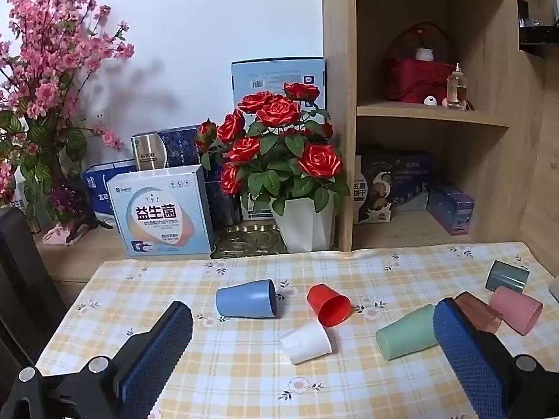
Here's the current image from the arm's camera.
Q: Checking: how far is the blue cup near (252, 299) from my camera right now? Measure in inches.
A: around 20.6 inches
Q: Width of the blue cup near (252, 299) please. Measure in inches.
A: around 2.6 inches
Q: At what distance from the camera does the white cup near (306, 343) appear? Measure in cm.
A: around 42.7 centimetres
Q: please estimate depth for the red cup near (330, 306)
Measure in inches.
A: around 21.1 inches
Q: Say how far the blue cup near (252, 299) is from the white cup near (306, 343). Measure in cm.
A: around 14.5 centimetres
